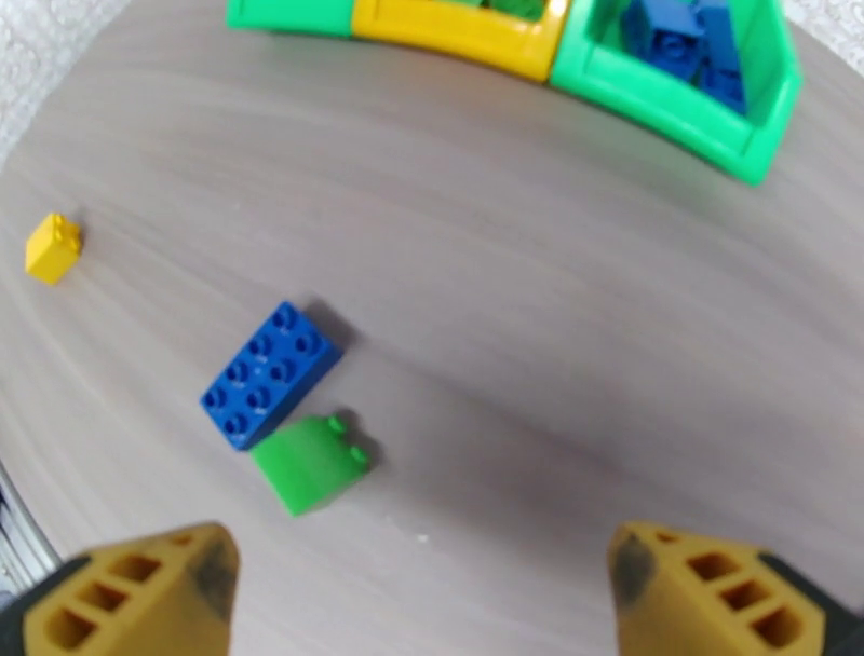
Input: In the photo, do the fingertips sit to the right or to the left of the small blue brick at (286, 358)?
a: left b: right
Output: b
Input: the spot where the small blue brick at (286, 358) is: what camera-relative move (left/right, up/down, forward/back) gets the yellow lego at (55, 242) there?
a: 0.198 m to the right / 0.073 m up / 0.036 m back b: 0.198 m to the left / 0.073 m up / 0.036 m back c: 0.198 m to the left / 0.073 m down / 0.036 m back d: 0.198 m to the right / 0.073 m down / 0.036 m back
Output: d
